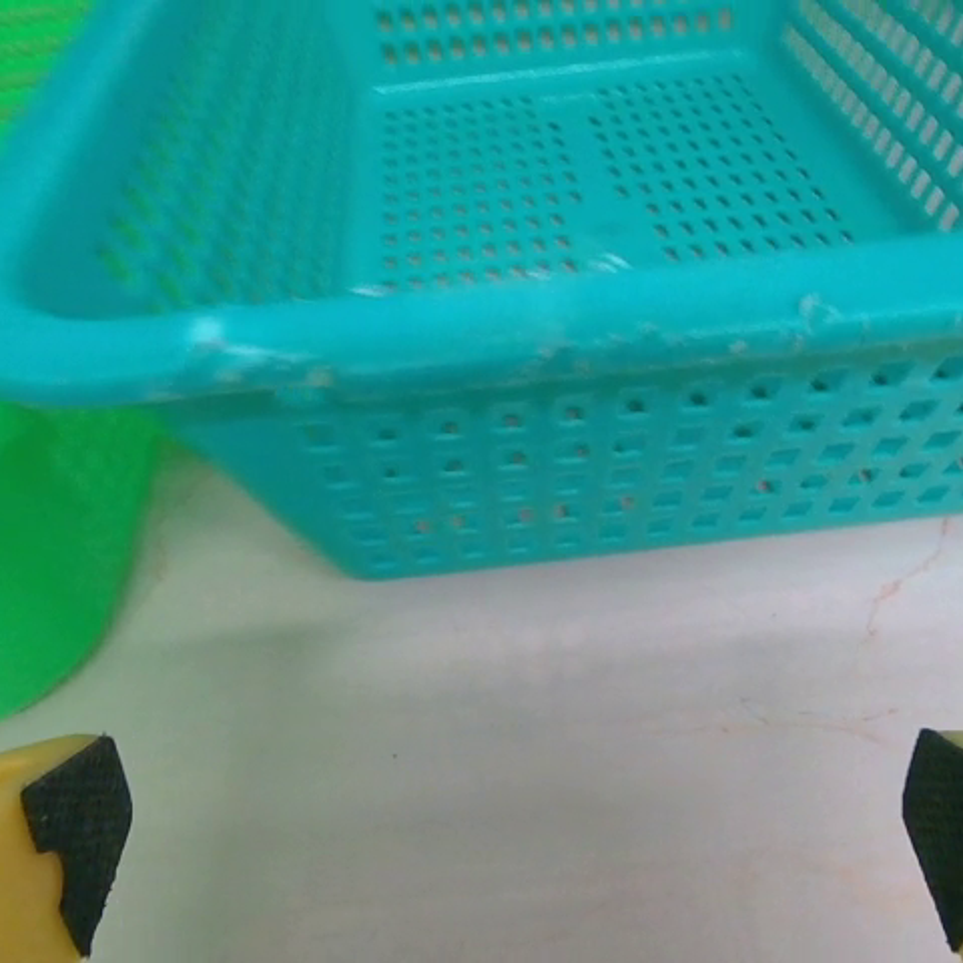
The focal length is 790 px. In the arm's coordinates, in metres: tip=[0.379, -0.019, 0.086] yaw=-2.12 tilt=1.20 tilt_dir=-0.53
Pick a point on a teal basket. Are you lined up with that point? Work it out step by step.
Teal basket: at (544, 340)
Spot straight below the gripper: (544, 930)
Offset right in the image ≈ 0.007 m
Offset up in the image ≈ 0.037 m
Image right, in the arm's axes = (cos(yaw), sin(yaw)) = (cos(-2.12), sin(-2.12)) = (-0.522, -0.853)
Image up, in the arm's axes = (-sin(yaw), cos(yaw)) = (0.853, -0.522)
Move = offset right × image right + offset up × image up = 0.007 × (-0.522, -0.853) + 0.037 × (0.853, -0.522) = (0.028, -0.025) m
New position = tip + move = (0.379, -0.019) + (0.028, -0.025) = (0.407, -0.044) m
Length of the move = √(0.028² + (-0.025)²) = 0.038 m
Lined up (within 0.02 m)? 0.038 ≥ 0.02, so no
